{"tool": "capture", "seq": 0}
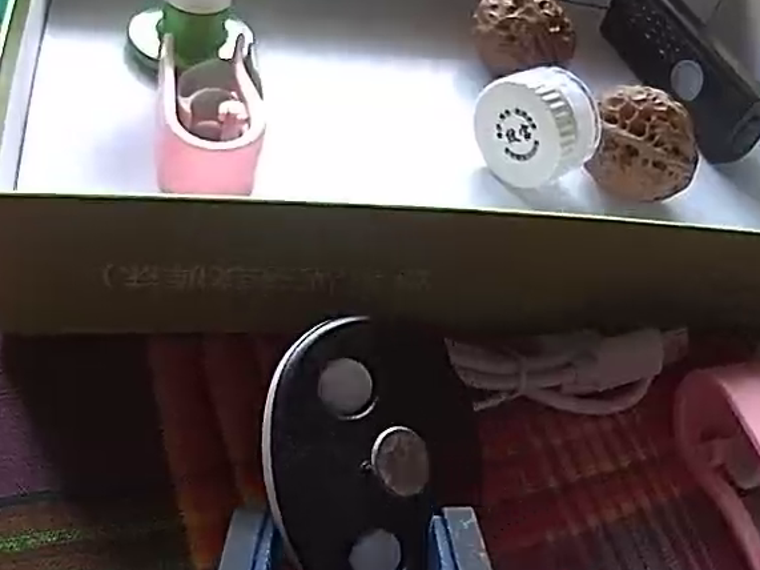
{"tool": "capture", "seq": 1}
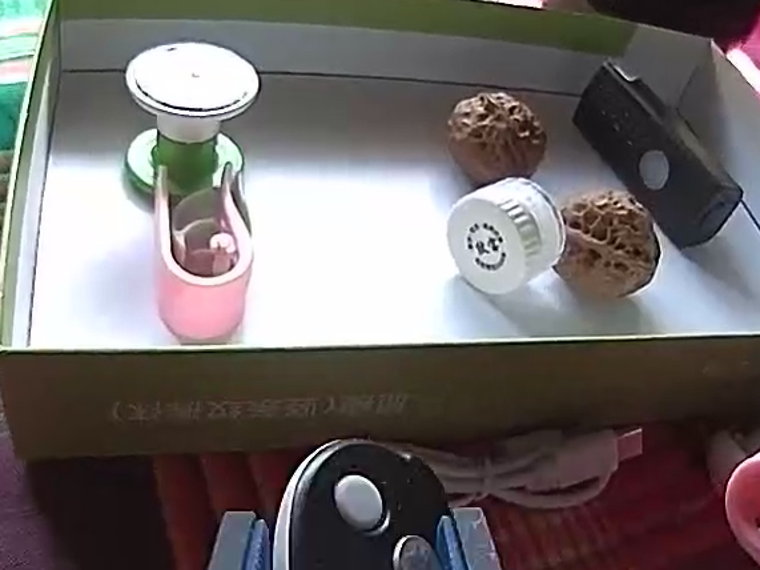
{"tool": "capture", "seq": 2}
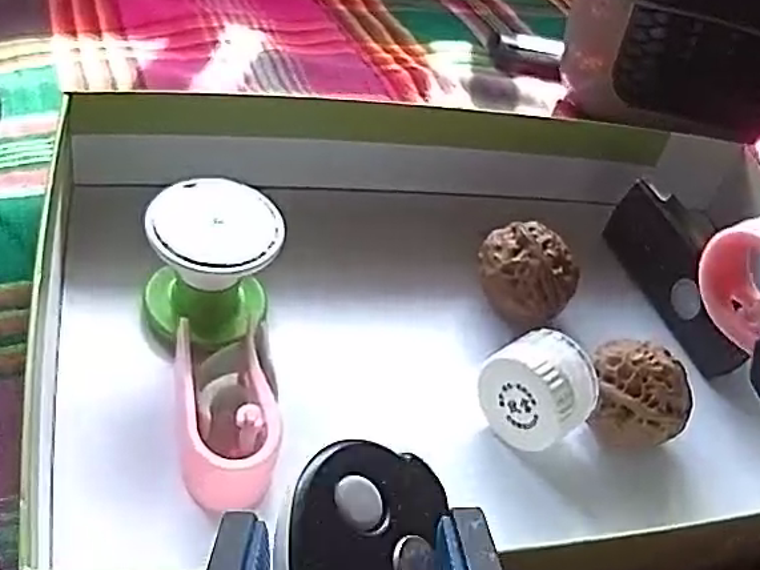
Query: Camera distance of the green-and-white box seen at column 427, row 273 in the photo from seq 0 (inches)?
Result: 5.7
